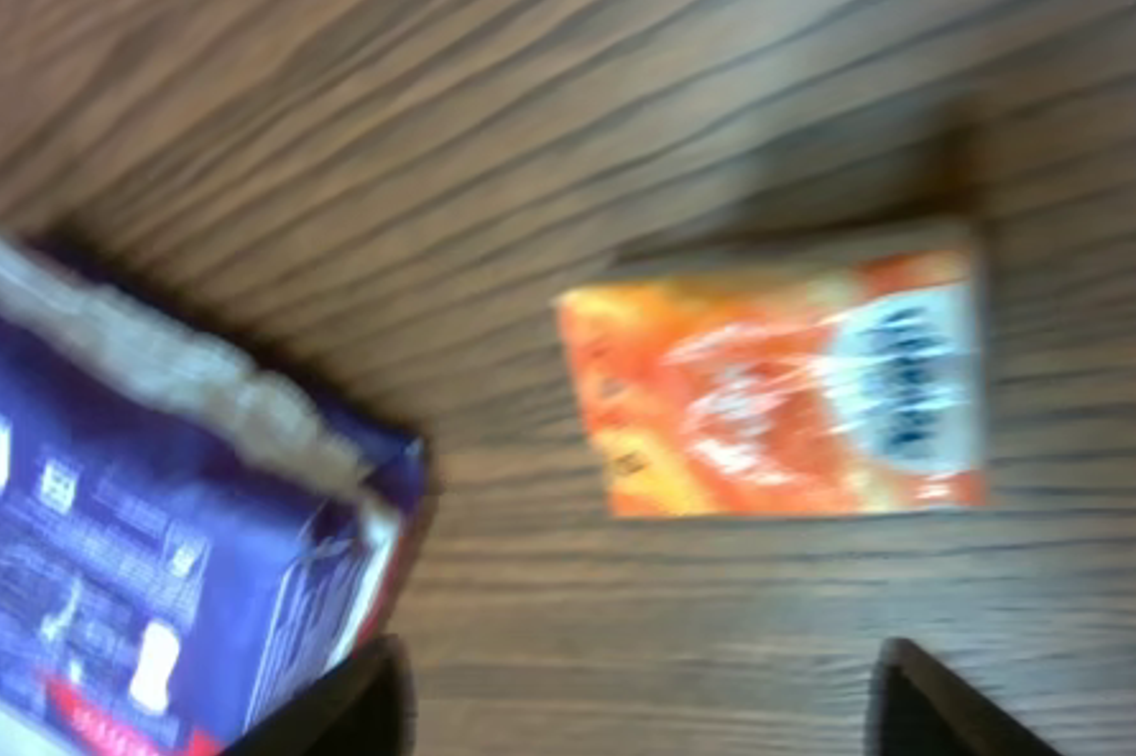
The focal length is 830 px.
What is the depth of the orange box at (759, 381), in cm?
15.3
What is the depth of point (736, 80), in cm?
16.0
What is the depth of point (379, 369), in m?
0.216
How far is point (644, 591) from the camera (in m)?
0.217
